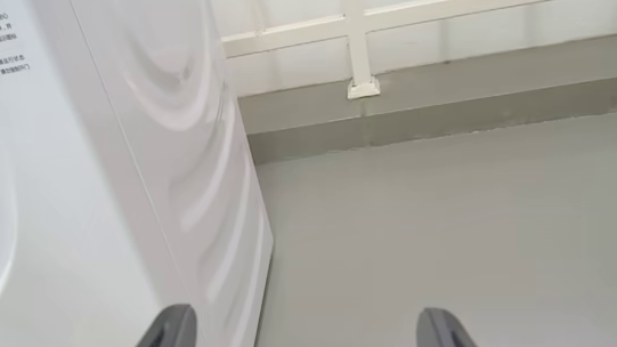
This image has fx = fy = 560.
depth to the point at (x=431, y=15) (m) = 1.18
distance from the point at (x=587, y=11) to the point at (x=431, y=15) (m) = 0.38
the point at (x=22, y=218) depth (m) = 0.43
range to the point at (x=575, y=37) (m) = 1.31
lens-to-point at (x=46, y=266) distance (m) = 0.45
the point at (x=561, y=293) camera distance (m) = 0.72
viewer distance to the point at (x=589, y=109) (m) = 1.13
